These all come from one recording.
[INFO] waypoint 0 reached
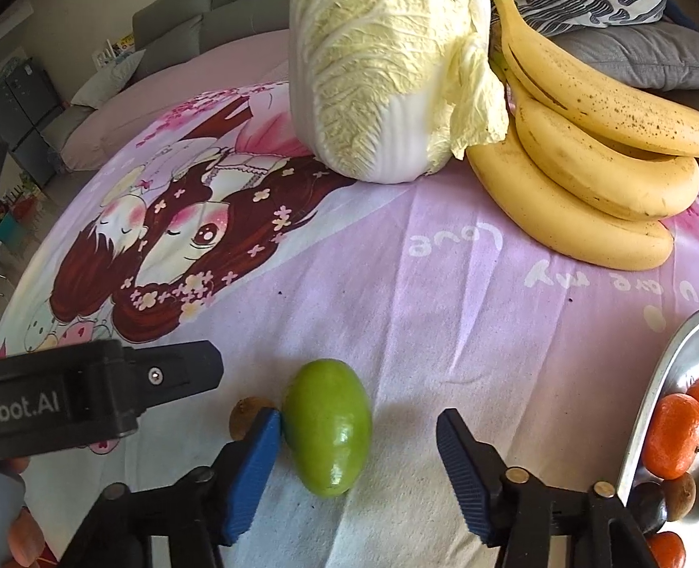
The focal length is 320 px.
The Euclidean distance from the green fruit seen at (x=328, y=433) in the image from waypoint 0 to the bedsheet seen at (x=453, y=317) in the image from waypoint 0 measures 0.079 metres.
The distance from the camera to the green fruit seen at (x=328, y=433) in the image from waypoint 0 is 0.102 metres.
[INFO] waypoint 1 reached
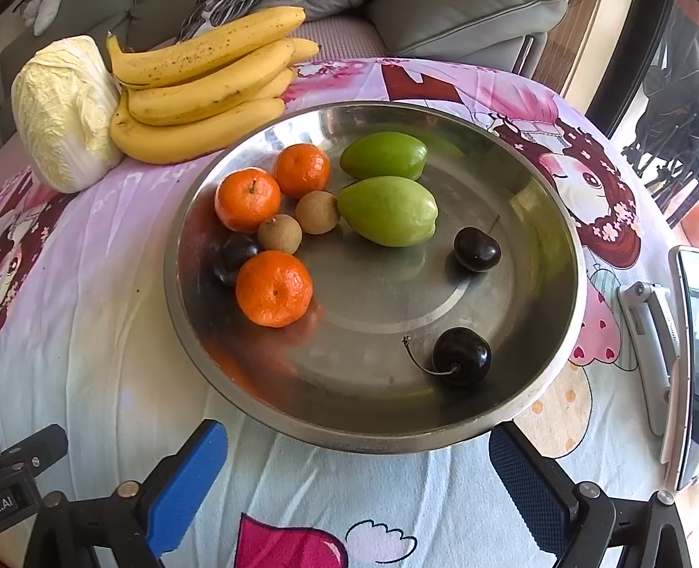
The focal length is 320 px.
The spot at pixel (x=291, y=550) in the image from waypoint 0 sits 0.097 metres from the camera.
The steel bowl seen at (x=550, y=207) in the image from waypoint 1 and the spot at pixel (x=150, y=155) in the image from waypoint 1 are 0.308 metres apart.
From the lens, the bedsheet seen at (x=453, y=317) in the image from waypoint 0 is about 0.142 metres away.
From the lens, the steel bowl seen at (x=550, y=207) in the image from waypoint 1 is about 0.164 metres away.
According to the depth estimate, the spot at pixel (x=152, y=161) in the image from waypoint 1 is 0.227 metres from the camera.
